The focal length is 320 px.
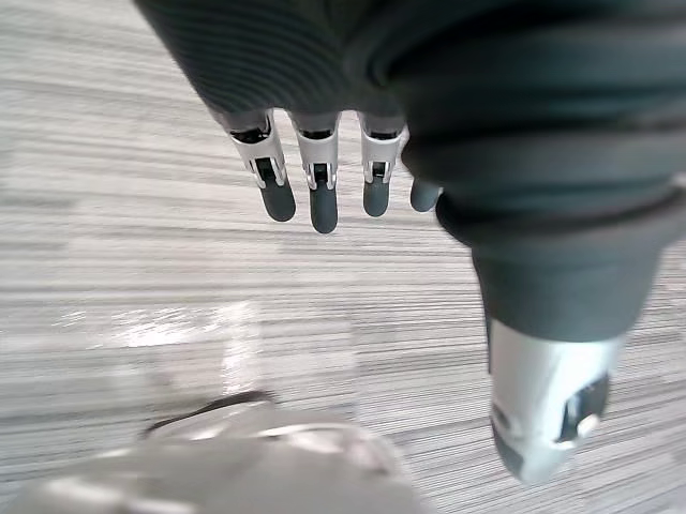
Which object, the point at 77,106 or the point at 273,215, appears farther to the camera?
the point at 77,106

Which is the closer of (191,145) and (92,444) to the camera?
(92,444)

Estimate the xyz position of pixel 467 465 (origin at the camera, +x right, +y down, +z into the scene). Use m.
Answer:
(0.198, 0.340, 0.551)

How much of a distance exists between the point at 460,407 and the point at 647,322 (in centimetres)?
58.2

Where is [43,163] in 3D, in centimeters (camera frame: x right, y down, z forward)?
(-43.3, -14.3, 45.2)

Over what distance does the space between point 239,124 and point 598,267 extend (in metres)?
0.103

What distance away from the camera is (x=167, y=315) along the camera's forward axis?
45.6 centimetres

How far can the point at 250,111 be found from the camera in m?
0.091

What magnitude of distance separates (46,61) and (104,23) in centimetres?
11.2

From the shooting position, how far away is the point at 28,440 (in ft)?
1.249

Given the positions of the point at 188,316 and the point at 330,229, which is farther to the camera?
the point at 188,316

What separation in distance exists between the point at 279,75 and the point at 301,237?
481 mm

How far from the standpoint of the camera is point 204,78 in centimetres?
7.3

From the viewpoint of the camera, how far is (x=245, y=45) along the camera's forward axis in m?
0.061

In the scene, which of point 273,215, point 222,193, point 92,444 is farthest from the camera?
point 222,193

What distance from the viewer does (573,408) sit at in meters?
0.061

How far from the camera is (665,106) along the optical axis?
39 mm

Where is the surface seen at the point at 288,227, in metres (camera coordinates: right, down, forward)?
(-0.105, -0.064, 0.541)

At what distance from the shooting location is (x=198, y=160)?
0.520m

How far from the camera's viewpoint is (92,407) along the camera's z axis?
0.407 m

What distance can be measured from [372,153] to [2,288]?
1.743 ft

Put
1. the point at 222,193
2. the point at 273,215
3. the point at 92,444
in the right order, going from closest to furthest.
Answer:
the point at 273,215 → the point at 92,444 → the point at 222,193

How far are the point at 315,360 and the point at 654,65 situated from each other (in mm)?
505
